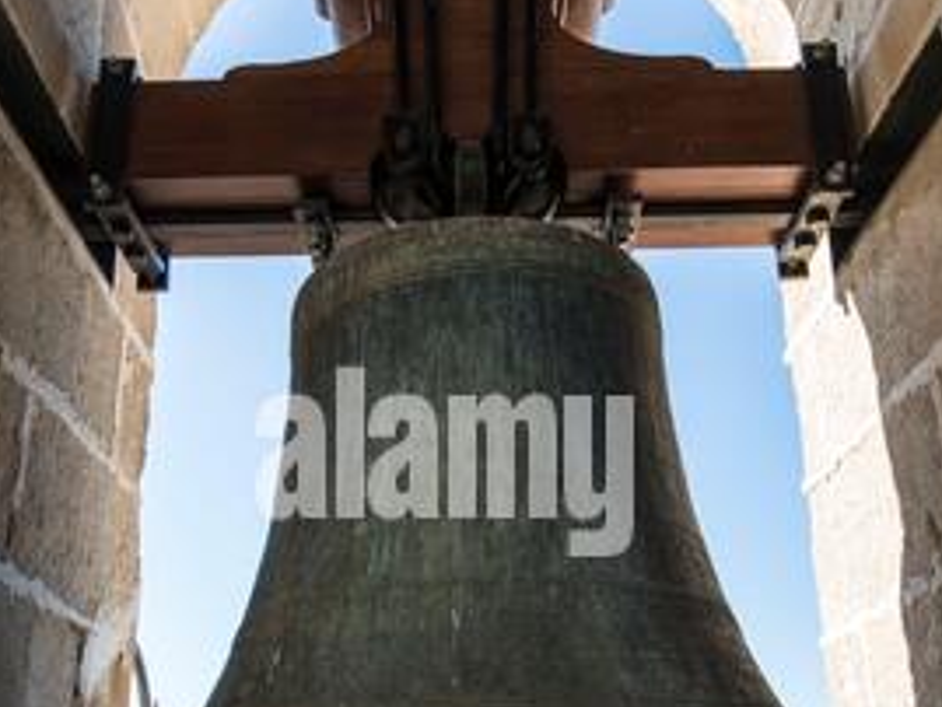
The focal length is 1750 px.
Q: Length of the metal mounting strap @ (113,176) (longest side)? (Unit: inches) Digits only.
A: 12.6
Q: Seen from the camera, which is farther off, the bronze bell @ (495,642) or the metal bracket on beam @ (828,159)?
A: metal bracket on beam
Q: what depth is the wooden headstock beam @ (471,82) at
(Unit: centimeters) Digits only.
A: 243.9
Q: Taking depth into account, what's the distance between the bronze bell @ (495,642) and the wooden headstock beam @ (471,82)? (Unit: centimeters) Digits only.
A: 92.7
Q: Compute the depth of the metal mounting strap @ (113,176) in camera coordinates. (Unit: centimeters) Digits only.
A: 241.7
